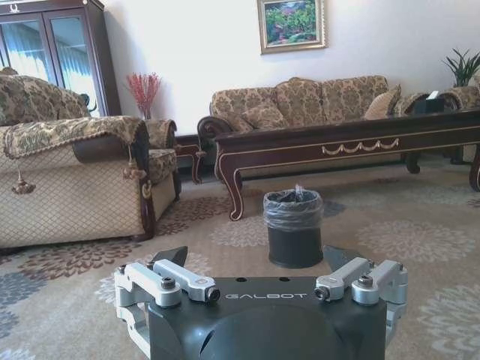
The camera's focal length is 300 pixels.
**Tell me the width of the trash bin in the real world. Tell me briefly.**
Edge to edge, the trash bin spans 0.20 metres.

**Tell me the actual length of the trash bin. Answer in a sentence.**
Judging from the image, the trash bin is about 0.34 metres long.

**Can you tell me whether the trash bin or the curved table leg @ [414, 165] is closer to the camera? Answer in a sentence.**
Of the trash bin and the curved table leg @ [414, 165], the one in front from the camera's view is the trash bin.

